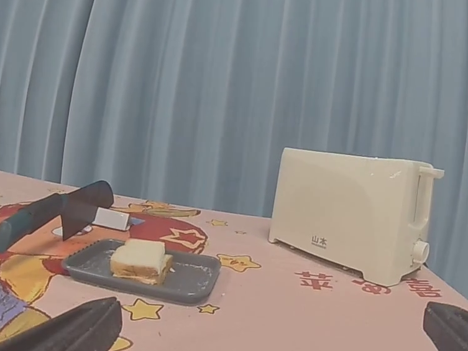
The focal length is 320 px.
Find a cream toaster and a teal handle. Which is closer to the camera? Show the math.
Cream toaster: pixel (352, 212), depth ~ 41.0 cm
Teal handle: pixel (50, 212), depth ~ 31.5 cm
Depths: 31.5 < 41.0
Closer: teal handle
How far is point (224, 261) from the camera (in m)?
0.404
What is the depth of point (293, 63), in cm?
118.5
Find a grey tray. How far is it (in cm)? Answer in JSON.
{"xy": [189, 280], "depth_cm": 32.5}
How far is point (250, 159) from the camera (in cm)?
118.0
